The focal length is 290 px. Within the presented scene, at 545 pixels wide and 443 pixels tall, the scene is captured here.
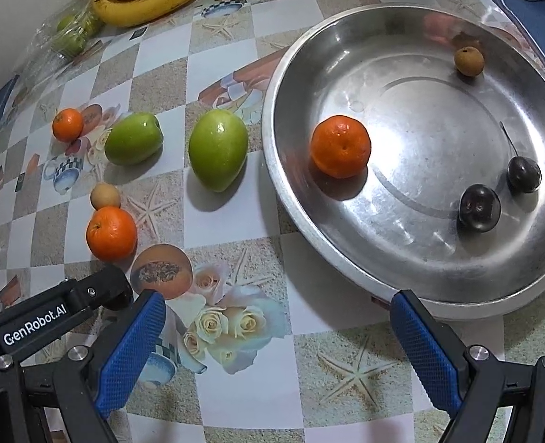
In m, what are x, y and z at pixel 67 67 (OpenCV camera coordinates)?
(-0.311, -0.229, 0.312)

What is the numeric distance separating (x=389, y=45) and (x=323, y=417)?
275 millimetres

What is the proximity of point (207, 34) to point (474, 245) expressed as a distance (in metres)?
0.298

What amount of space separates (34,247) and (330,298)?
0.970ft

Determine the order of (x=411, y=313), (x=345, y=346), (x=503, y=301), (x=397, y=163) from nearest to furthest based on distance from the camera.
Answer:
(x=411, y=313)
(x=503, y=301)
(x=345, y=346)
(x=397, y=163)

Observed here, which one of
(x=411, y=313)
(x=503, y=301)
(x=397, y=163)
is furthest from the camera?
(x=397, y=163)

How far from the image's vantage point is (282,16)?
0.233 metres

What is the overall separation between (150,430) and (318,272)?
0.566ft

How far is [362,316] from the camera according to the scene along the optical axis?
15.8 centimetres

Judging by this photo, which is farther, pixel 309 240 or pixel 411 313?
pixel 309 240

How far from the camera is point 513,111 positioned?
161 millimetres

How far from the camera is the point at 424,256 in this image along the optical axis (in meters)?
0.157

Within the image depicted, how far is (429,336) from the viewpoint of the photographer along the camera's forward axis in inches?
3.04

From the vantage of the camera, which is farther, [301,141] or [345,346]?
[301,141]

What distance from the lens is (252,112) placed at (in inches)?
8.27

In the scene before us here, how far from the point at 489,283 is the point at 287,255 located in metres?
0.126

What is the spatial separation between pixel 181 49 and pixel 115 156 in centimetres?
13.5

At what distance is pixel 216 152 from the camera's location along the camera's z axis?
171mm

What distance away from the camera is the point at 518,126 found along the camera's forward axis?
15.9 centimetres

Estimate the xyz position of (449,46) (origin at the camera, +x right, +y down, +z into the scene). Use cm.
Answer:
(15.0, -14.7, 18.0)

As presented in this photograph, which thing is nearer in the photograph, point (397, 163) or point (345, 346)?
point (345, 346)

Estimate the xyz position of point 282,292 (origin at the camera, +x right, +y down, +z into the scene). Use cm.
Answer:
(0.6, 4.3, 17.1)

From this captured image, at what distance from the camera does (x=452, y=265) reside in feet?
0.496
